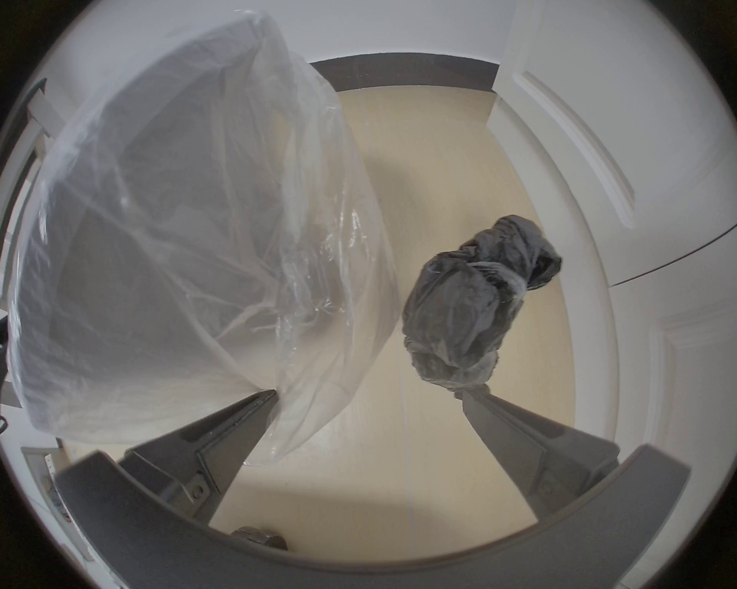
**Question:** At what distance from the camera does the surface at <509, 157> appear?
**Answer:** 28.0 centimetres

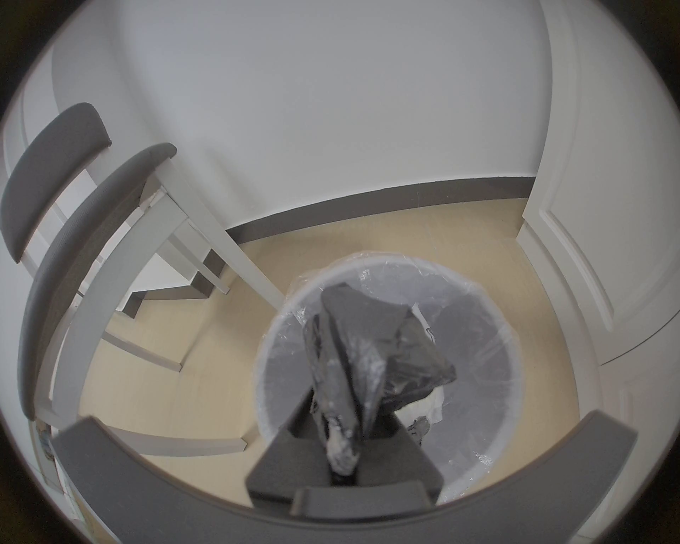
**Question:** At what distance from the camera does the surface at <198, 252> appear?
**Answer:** 59.0 centimetres

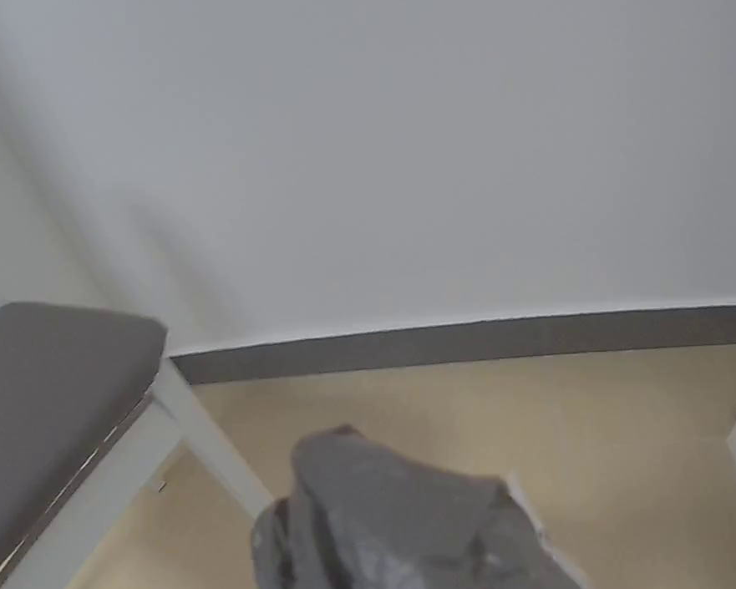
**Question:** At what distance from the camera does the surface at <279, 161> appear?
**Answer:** 60.6 centimetres

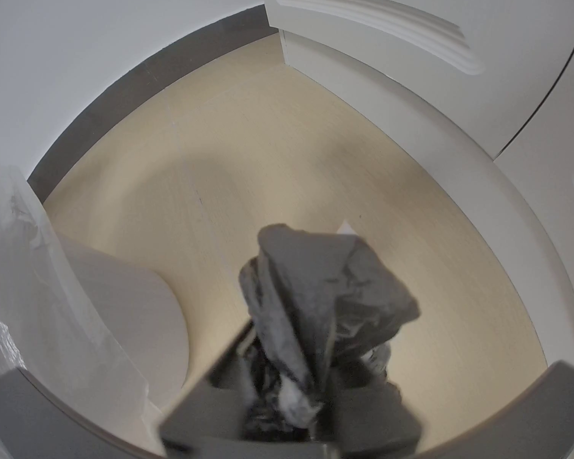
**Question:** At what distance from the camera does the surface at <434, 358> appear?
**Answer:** 14.5 centimetres

